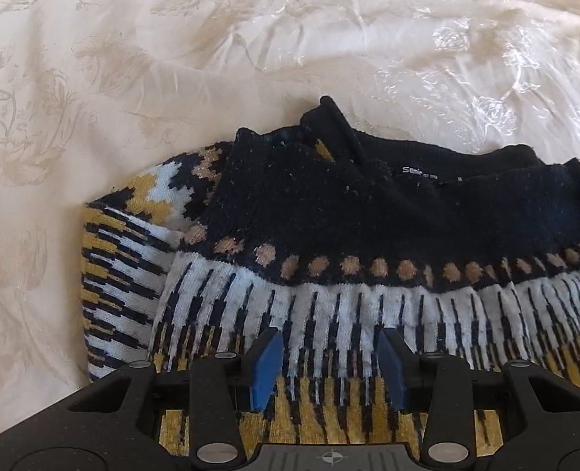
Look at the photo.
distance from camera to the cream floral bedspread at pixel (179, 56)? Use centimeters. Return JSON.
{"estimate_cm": 28.5}

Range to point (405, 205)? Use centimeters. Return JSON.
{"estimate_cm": 23.2}

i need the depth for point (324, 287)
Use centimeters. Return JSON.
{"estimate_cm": 19.2}

